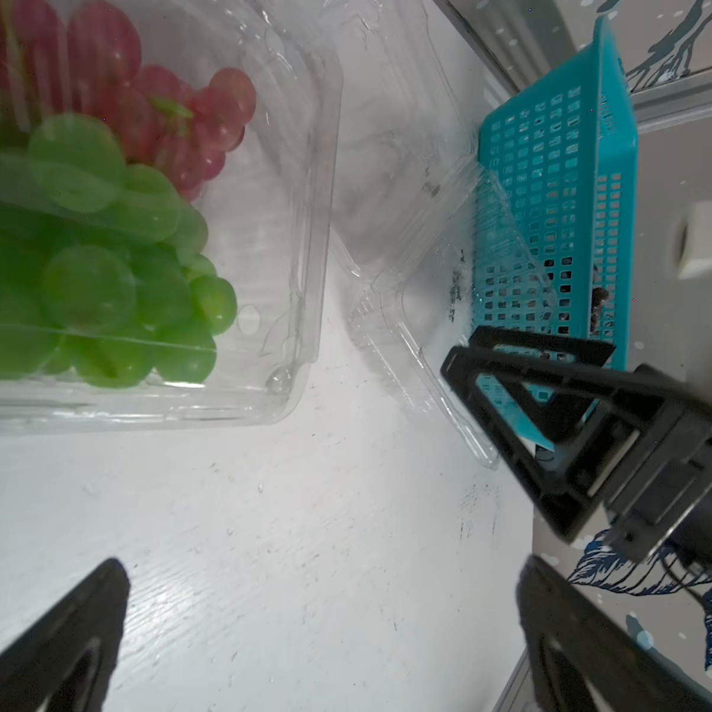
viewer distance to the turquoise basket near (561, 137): 331 mm
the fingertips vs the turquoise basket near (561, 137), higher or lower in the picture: lower
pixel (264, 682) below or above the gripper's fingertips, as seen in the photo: below
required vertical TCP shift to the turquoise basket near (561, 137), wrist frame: up 84 mm
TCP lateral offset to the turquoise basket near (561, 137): right 200 mm
